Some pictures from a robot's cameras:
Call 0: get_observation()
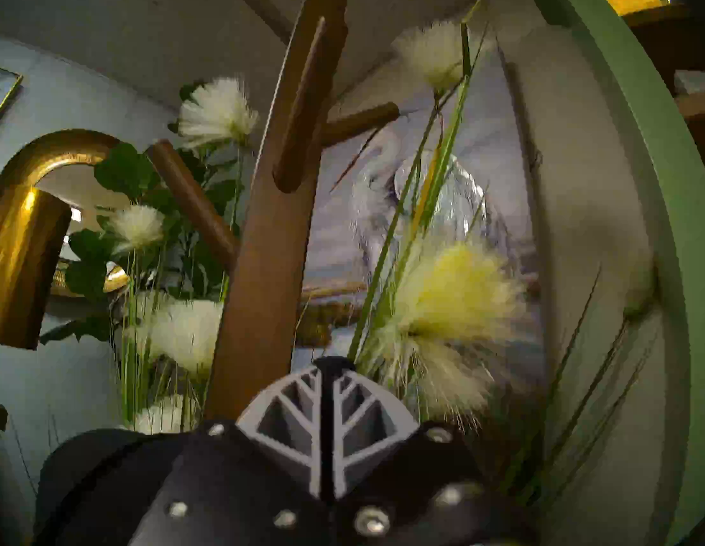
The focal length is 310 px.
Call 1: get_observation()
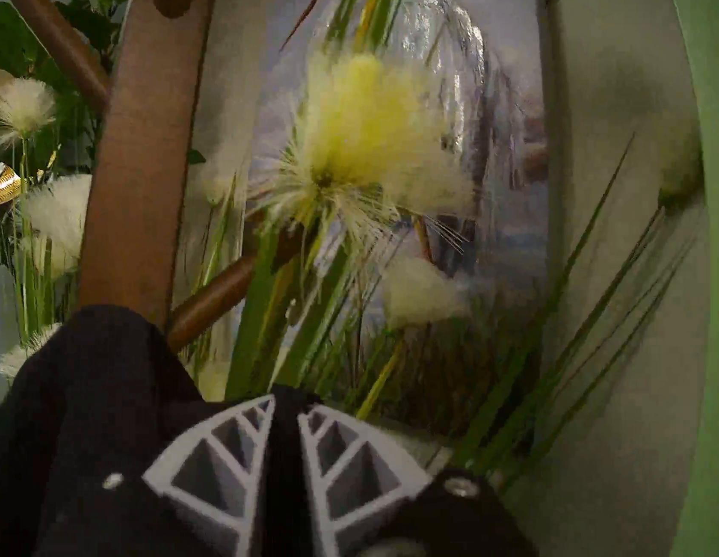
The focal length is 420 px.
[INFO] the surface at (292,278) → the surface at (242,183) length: 800 mm.
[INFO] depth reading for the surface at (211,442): 86 mm.
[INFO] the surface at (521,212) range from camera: 557 mm.
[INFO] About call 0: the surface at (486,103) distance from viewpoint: 714 mm.
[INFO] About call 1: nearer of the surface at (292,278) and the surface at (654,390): The surface at (292,278).
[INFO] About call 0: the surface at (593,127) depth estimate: 559 mm.
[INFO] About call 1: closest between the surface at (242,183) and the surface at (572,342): The surface at (572,342).
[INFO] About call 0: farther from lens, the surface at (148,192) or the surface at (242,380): The surface at (148,192).
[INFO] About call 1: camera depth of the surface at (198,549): 57 mm.
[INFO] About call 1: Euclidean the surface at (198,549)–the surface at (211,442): 30 mm.
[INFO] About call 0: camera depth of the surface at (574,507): 388 mm.
